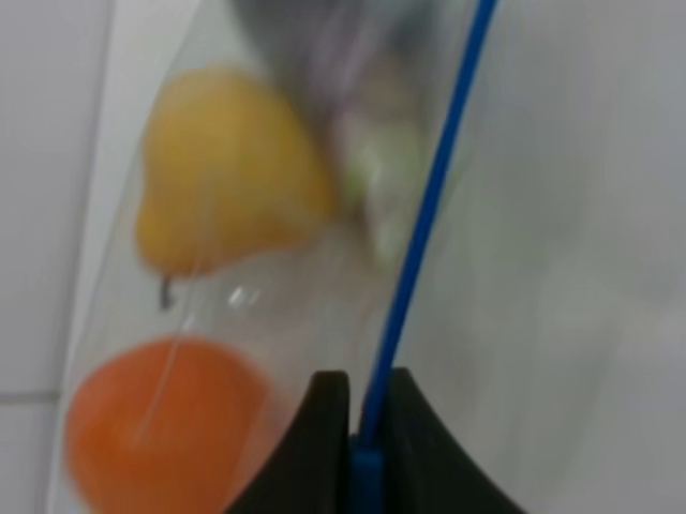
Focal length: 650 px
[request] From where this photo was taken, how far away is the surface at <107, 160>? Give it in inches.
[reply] 16 inches
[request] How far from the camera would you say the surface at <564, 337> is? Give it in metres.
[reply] 0.18 metres
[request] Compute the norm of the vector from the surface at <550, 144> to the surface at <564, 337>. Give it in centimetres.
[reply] 5 centimetres
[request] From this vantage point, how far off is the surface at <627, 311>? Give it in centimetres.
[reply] 17 centimetres
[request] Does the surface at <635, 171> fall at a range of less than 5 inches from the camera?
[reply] Nope
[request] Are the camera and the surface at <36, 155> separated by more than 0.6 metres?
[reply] Nope
